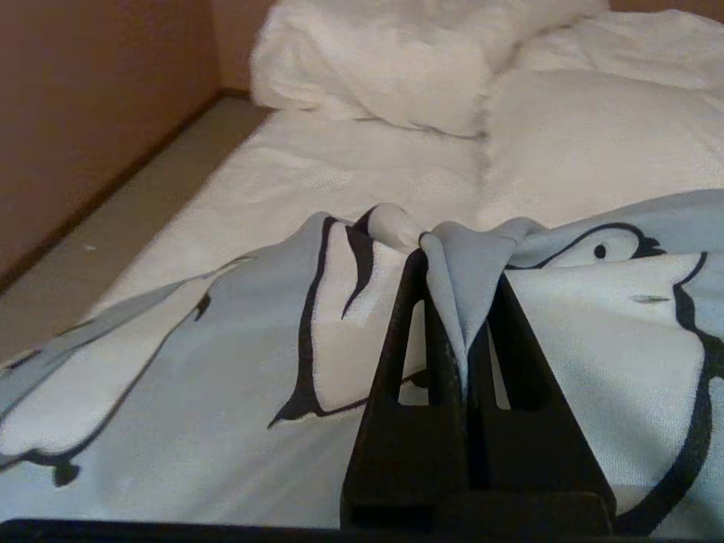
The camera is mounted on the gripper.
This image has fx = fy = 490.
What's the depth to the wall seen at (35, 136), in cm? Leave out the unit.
142.8
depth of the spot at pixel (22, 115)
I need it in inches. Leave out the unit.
54.2
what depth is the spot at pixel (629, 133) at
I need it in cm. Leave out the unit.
74.6
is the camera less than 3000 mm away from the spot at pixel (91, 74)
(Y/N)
Y.
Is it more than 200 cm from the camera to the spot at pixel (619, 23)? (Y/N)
N.
